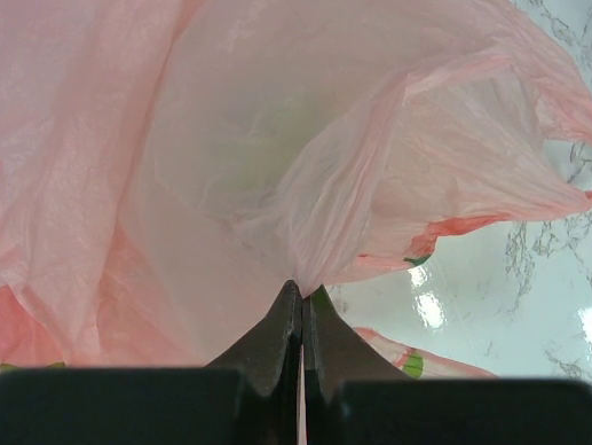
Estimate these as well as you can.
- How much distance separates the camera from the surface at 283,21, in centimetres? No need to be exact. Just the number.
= 27
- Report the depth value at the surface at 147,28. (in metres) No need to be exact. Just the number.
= 0.26
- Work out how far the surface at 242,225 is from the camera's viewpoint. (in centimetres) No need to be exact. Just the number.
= 27
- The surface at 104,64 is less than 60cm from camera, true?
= yep
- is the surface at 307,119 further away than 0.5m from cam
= nope
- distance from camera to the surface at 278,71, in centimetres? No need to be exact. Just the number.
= 28
